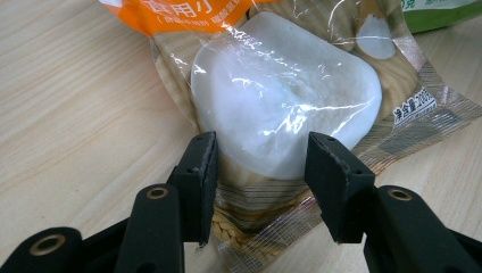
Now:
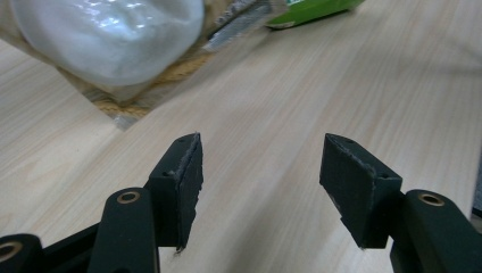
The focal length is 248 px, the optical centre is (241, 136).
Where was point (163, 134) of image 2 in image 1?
hidden
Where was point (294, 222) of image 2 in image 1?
out of view
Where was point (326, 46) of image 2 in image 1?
hidden
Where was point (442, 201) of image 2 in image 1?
on the gripper
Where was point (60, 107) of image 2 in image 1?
[26, 131]
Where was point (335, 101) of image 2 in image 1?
[439, 175]
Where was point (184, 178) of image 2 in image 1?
on the gripper
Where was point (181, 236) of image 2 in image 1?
on the gripper
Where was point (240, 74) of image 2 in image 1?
hidden
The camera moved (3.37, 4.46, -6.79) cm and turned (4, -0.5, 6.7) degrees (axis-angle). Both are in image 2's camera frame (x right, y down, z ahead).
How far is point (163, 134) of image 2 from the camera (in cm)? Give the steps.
In image 1: hidden, so can't triangulate
Estimated depth ≈ 18.5 cm
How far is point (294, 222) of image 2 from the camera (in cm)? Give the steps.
In image 1: out of view, so can't triangulate
Estimated depth ≈ 14.8 cm
